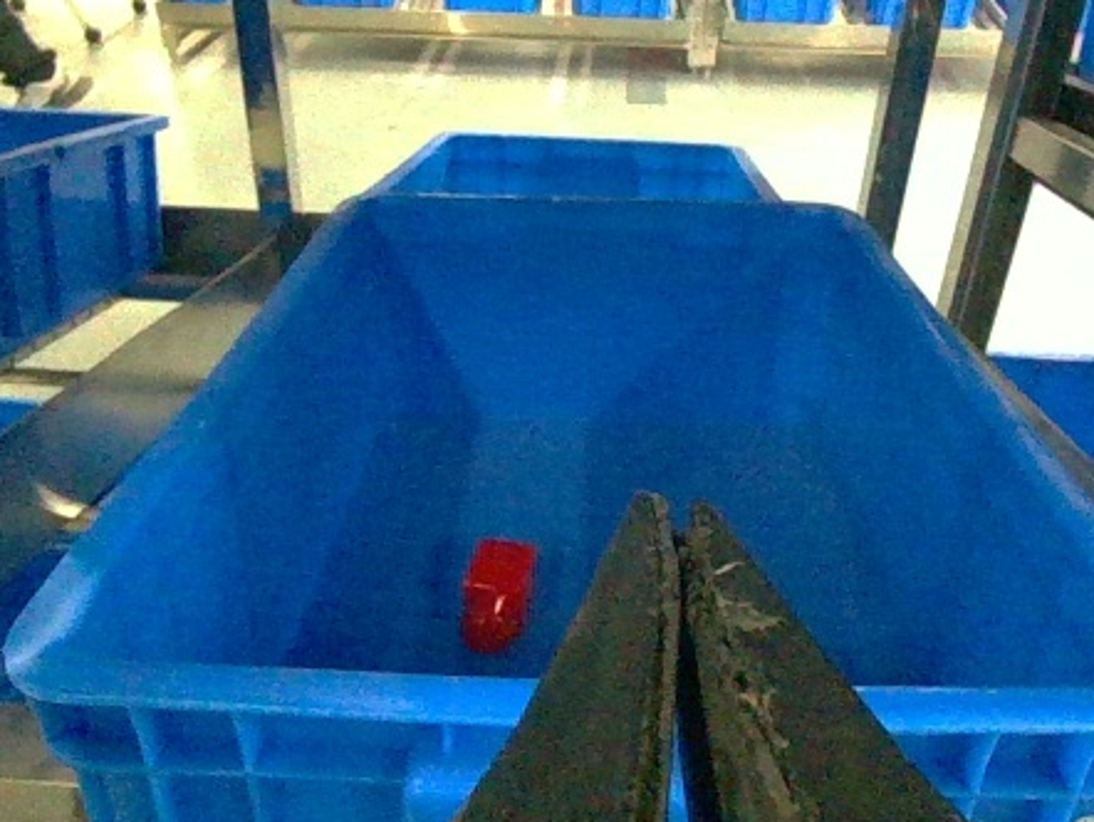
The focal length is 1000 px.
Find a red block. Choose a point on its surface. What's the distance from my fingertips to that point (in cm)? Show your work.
Where the fingertips would meet: at (652, 543), depth ≈ 10.1 cm
Red block: at (496, 592), depth ≈ 47.5 cm
Ahead = object depth - fingertip depth = 47.5 - 10.1 = 37.4 cm
Right of the fingertips ≈ -4.1 cm
Down from the fingertips ≈ 10.8 cm
Distance = √(ahead² + right² + down²) = √(37.4² + (-4.1)² + 10.8²) = 39.1 cm
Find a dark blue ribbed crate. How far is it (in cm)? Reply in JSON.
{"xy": [256, 687], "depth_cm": 25.0}
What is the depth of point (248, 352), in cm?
42.9
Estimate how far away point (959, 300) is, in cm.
101.9
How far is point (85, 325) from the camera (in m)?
1.025
